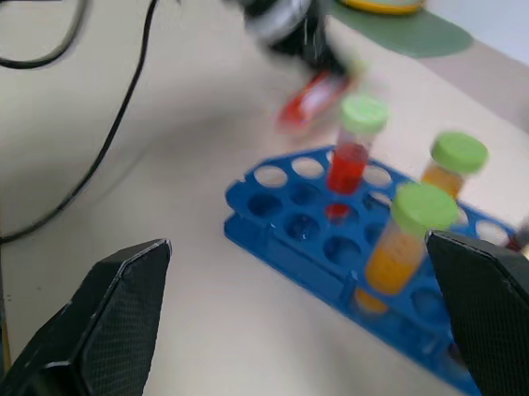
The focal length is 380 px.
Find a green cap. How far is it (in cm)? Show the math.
Position in the image: (456, 151)
Opposite edges: (436, 141), (482, 164)
Apparent size = sqrt((482 - 436)^2 + (164 - 141)^2) = 51 px
Physical size ≈ 3.2 cm
Distance = focal length * physical size / apparent size = 380 * 3.2 / 51 = 23.8 cm
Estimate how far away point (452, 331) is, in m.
0.087
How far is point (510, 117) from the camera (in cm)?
49.6
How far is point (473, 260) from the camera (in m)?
0.079
